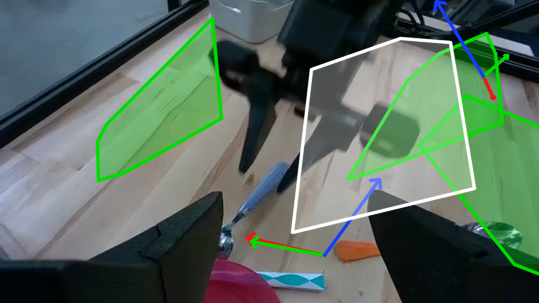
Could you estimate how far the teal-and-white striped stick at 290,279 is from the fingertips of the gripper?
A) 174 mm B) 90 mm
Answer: A
